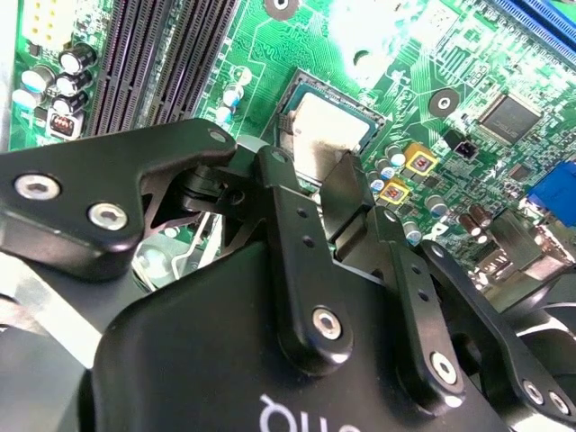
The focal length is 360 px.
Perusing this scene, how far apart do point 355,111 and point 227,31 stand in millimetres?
57

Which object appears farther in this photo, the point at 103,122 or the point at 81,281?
the point at 103,122

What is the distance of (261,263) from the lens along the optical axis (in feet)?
0.265

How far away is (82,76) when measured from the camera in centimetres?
13.2

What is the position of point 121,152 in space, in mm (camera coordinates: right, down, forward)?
(-39, -15, 84)

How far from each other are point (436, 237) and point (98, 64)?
176mm

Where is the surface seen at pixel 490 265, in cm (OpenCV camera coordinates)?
(11.2, 2.8, 19.4)

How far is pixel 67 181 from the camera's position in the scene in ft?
0.226

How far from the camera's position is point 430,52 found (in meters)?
0.132

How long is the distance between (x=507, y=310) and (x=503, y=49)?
103 mm

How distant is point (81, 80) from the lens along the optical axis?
132 millimetres

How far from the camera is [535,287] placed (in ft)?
0.479

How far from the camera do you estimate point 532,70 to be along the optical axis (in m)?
0.136

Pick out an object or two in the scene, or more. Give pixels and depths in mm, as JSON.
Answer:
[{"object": "cpu", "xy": [328, 130], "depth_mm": 146}]

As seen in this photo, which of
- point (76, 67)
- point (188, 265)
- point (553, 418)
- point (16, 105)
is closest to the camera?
point (553, 418)

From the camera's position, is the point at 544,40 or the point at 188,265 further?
the point at 188,265

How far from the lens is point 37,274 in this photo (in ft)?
0.202

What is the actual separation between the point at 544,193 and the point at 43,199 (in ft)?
0.626
